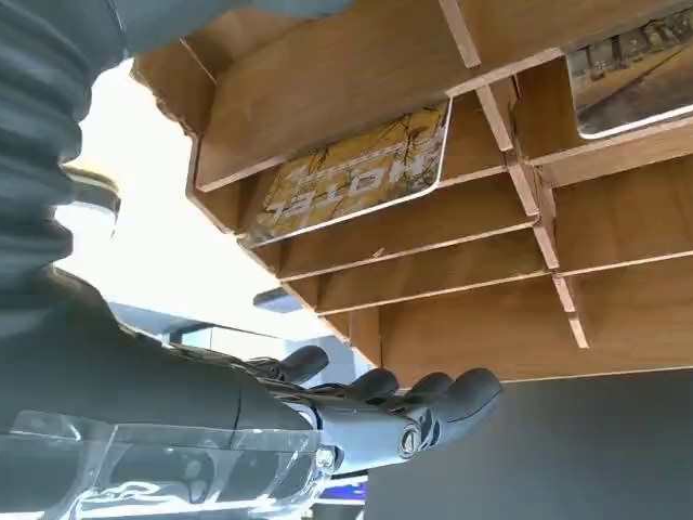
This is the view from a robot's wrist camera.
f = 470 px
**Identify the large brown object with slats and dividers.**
It is a wooden rack with several compartments.

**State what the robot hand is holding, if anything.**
nothing

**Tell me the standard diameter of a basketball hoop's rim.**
A standard basketball rim is 18 inches, or about 46 cm, in diameter.

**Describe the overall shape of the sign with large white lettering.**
rectangular with rounded corners

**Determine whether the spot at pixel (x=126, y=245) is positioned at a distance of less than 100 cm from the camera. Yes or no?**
Yes

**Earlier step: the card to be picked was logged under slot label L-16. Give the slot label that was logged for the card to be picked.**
The slot label logged for the card was L-16.

